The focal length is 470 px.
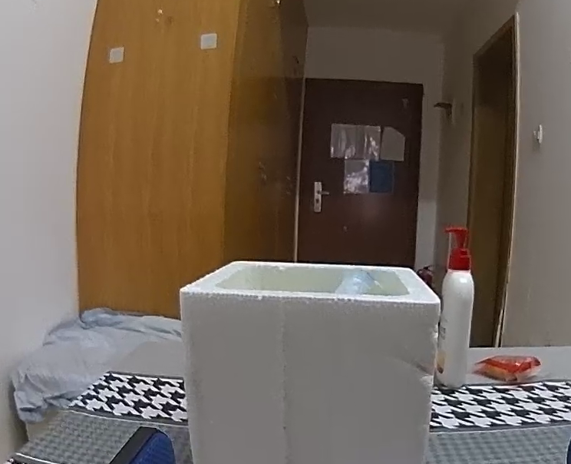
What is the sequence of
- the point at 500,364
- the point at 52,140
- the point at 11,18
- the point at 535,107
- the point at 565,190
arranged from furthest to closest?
1. the point at 535,107
2. the point at 565,190
3. the point at 52,140
4. the point at 11,18
5. the point at 500,364

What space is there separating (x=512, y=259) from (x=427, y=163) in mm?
1984

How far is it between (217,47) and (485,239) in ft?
6.994

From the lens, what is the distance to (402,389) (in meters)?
0.305

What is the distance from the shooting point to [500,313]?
7.321 feet

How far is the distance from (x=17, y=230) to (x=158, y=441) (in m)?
1.454

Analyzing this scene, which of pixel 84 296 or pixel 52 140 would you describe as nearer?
pixel 52 140

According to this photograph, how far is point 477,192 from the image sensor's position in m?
2.883

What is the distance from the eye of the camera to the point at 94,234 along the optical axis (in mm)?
1676

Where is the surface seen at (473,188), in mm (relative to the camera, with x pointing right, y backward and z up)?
(1201, -2889, 301)

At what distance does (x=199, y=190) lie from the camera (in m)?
1.617

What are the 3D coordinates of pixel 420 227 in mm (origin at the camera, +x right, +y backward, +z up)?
(1182, -4034, 54)

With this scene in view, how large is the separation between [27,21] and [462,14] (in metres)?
3.151

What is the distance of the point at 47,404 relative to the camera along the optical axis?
1150 mm

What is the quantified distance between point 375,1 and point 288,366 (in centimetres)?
370.4

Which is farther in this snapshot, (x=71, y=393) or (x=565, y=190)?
(x=565, y=190)

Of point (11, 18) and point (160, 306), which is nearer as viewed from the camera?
point (11, 18)

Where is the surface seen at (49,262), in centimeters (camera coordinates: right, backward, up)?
(-82.6, -149.7, -8.0)

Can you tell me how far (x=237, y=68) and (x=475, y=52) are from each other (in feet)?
6.501

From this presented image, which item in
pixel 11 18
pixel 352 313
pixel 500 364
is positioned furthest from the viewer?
pixel 11 18

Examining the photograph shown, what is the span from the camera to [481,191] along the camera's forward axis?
287.5 cm

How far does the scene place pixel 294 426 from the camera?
313mm

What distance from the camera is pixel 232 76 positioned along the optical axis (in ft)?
5.214
